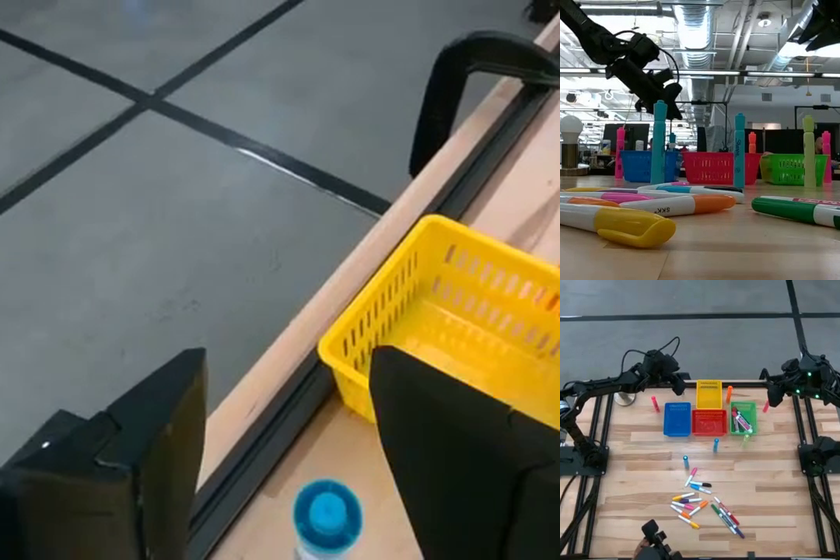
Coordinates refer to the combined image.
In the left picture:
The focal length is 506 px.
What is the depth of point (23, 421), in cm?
121.1
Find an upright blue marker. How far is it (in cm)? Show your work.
Position in the image: (327, 514)
Edges: (293, 519), (363, 519)
Size in the image = 363 − 293 = 70 px
Actual size ≈ 1.9 cm
Distance = focal length × actual size / size in the image = 506 × 1.9 / 70 = 13.7 cm
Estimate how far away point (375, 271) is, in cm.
32.0
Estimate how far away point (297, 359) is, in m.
0.29
